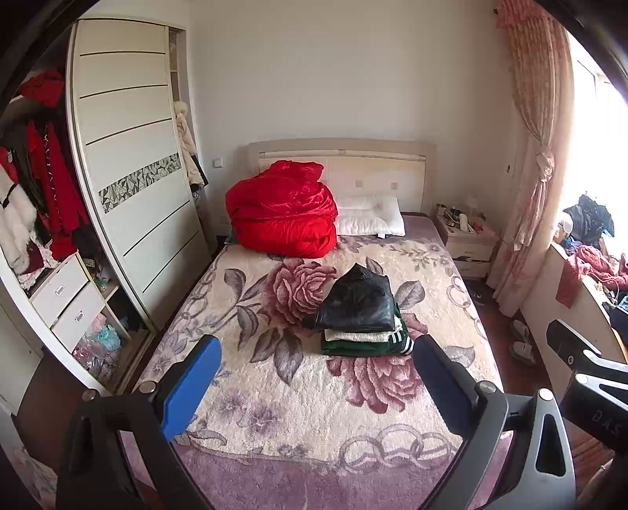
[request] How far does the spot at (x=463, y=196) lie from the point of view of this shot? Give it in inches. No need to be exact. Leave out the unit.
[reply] 66
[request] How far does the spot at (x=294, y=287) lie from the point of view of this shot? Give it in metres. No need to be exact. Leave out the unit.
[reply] 1.18
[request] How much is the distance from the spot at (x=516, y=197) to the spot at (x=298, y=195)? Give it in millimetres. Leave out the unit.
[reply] 1536
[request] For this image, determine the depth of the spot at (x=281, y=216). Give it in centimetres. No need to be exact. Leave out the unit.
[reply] 126
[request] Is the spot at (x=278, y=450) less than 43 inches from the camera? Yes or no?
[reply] yes
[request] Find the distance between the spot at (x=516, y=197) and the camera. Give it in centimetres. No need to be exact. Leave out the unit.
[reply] 124
